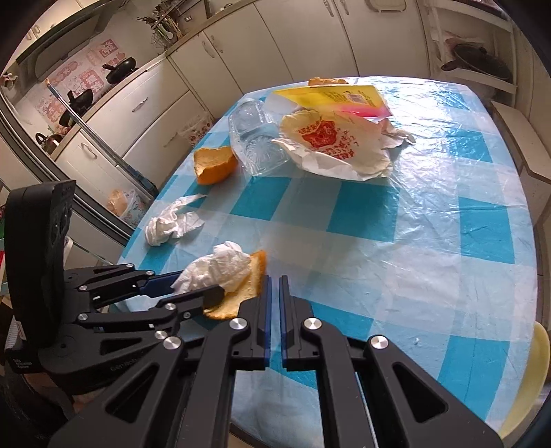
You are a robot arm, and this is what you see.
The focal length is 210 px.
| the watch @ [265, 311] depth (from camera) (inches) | no watch in view |
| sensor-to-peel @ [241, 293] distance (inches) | 6.1 |
